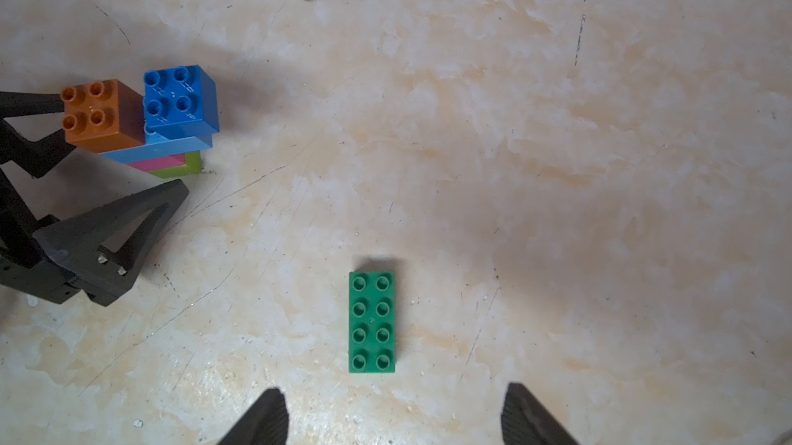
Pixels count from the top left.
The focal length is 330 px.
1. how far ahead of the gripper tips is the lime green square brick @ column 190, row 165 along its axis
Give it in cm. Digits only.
17.6
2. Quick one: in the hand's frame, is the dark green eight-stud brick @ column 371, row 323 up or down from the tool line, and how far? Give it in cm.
7.0 down
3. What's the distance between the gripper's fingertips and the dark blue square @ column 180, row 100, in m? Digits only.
0.192
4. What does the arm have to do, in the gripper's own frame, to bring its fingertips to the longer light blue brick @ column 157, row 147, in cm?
14.8 left, 3.8 up and 14.2 forward
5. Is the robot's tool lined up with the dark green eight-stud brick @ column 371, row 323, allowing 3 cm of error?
no
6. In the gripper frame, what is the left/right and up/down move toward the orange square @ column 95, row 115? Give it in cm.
17.0 left and 5.8 up
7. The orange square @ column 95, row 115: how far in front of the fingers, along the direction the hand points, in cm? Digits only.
13.0
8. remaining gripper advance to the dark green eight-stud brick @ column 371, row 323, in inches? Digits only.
4.5
